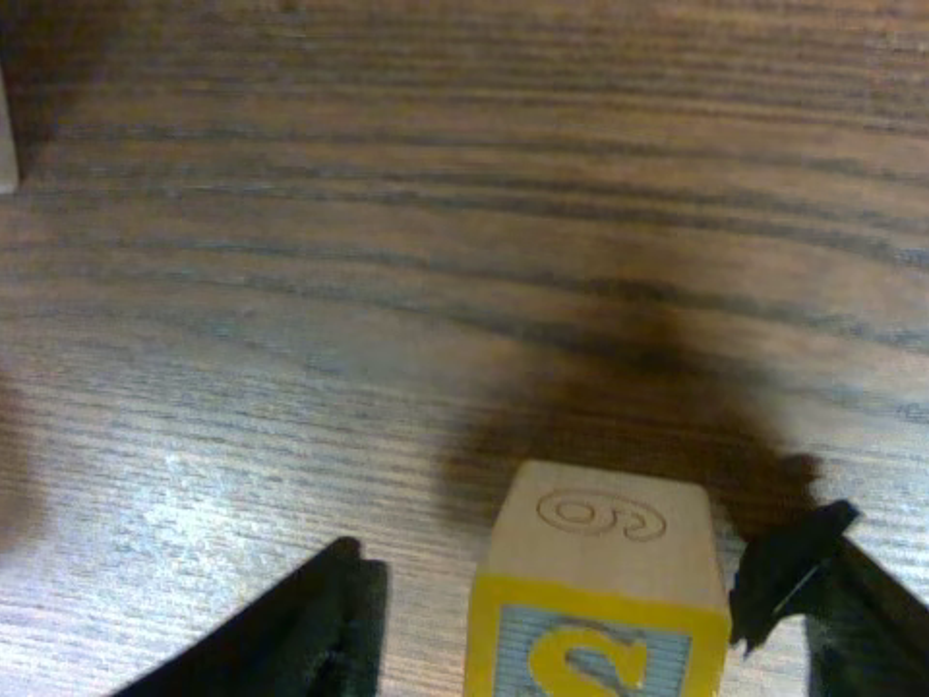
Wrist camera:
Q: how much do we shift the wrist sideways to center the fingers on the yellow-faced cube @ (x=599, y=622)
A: I'd say 0.6 centimeters right.
